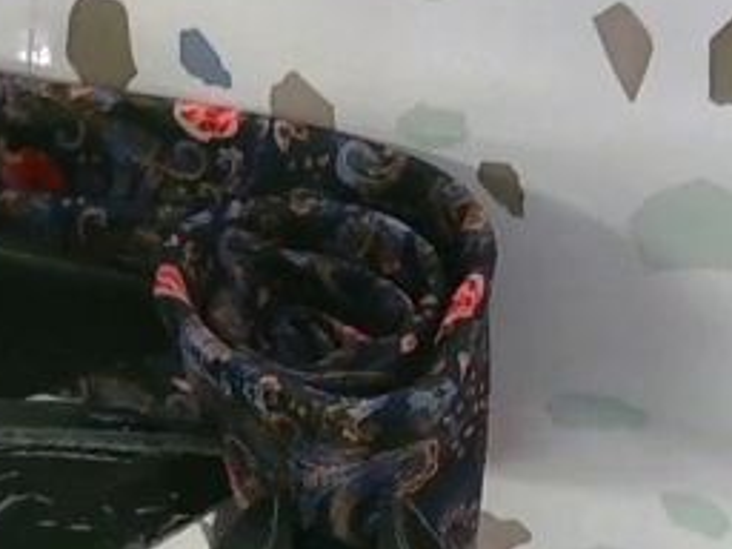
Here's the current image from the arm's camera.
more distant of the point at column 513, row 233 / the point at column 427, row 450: the point at column 513, row 233
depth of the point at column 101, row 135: 20 centimeters
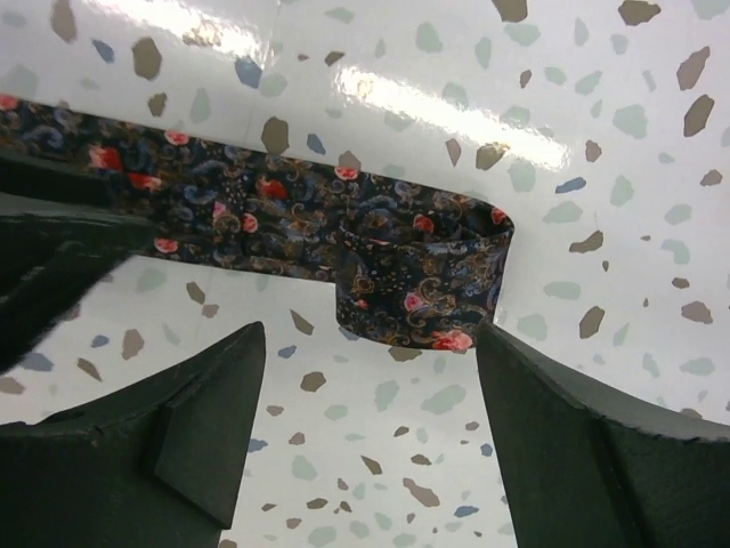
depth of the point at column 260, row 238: 23 centimeters
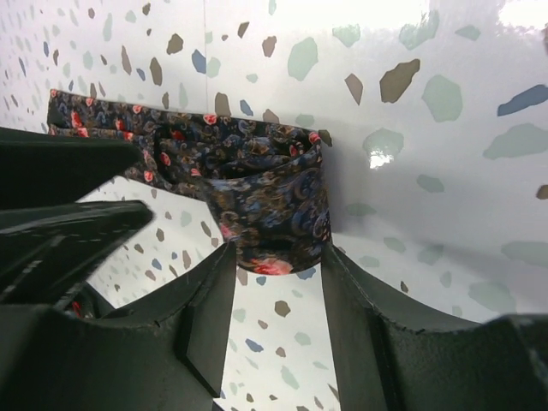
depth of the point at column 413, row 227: 16 centimeters
